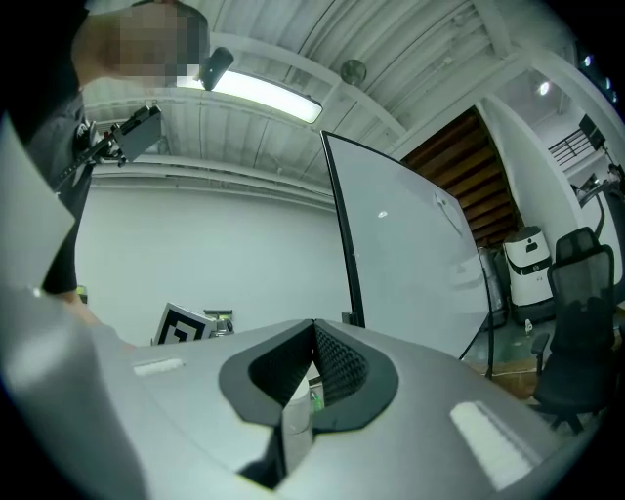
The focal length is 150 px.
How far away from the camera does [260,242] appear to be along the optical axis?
1910 mm

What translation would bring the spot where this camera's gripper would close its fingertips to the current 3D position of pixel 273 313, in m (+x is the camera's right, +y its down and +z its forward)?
(-0.479, 0.750, 1.573)

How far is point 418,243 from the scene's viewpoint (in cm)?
41.9

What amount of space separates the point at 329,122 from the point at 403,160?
1146 millimetres

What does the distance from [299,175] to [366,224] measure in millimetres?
2035

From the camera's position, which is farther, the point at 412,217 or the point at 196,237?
the point at 196,237

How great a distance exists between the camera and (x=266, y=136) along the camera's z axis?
1.429m

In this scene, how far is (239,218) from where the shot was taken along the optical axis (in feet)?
6.202

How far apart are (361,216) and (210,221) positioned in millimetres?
2011

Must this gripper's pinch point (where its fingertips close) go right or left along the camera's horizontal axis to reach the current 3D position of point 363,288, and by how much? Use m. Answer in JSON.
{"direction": "right", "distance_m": 0.111}

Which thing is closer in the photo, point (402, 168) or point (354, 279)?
point (354, 279)

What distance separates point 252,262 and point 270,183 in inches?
42.94

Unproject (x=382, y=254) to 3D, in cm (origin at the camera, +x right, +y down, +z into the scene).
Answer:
(16.8, 1.5, 34.3)

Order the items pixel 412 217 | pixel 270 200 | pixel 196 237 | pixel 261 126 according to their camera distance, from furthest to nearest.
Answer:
pixel 270 200
pixel 196 237
pixel 261 126
pixel 412 217

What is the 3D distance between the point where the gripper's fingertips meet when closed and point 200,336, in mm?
124

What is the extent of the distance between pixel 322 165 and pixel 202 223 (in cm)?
182.1

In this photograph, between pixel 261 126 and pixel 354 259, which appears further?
pixel 261 126

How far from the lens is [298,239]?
2.170 m

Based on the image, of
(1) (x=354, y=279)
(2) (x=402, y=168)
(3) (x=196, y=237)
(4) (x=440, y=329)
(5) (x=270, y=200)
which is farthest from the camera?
(5) (x=270, y=200)

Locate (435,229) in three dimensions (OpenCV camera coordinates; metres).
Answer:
(0.491, -0.078, 0.498)

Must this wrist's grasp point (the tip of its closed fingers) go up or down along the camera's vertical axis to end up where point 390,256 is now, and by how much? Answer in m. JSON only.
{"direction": "up", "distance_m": 0.032}

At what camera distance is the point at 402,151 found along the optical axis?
55.97 inches

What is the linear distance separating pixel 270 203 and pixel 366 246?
2114mm

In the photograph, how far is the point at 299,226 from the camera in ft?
7.395

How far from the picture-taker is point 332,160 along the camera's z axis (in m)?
0.402

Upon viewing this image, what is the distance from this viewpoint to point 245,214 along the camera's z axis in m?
1.941

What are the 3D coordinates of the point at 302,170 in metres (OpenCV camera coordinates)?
(-0.170, -1.140, 2.011)
